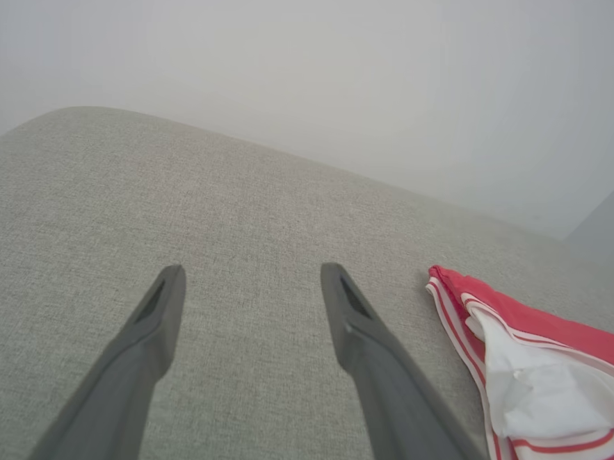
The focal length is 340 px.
[request] Camera-to-spot at (247, 7) range? Use centimeters.
[reply] 45.8 centimetres
[request] Camera-to-spot at (108, 91) range? Use centimeters.
[reply] 49.9 centimetres
[request] Camera-to-spot at (312, 20) range? Use centimeters.
[reply] 47.6 centimetres
